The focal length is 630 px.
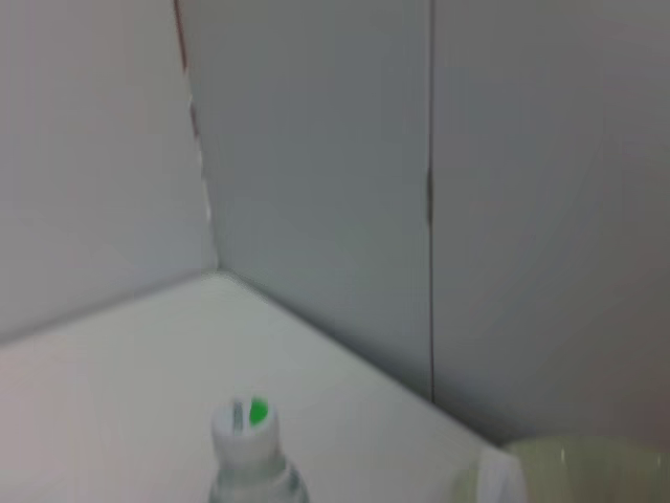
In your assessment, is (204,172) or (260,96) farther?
(204,172)

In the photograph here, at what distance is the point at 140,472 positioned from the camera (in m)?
0.541

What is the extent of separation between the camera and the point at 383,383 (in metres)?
0.626

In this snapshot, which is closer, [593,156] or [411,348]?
[593,156]

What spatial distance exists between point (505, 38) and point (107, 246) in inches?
22.15

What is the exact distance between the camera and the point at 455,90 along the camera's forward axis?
48.2 cm

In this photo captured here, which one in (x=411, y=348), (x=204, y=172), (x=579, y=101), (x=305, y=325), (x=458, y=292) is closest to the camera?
(x=579, y=101)

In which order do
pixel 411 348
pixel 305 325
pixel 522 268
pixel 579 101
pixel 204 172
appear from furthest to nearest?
1. pixel 204 172
2. pixel 305 325
3. pixel 411 348
4. pixel 522 268
5. pixel 579 101

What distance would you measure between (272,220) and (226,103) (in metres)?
0.147

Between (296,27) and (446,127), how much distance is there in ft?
0.648

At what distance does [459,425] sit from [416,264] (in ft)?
0.483

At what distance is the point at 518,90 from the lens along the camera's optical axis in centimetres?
43.9

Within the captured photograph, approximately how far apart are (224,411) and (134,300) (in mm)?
560

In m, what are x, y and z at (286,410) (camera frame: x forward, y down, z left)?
(0.600, 0.148, 0.053)

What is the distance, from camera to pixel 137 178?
0.798m

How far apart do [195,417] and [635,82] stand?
1.511ft

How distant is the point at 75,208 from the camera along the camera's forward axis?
762 millimetres

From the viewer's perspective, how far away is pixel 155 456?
0.557 metres

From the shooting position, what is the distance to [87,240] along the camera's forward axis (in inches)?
30.81

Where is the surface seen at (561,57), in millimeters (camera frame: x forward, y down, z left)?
(407, -125, -140)

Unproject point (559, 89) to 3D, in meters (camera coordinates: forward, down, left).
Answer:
(0.415, -0.106, -0.141)

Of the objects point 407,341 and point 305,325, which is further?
point 305,325

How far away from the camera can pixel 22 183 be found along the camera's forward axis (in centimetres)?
71.8
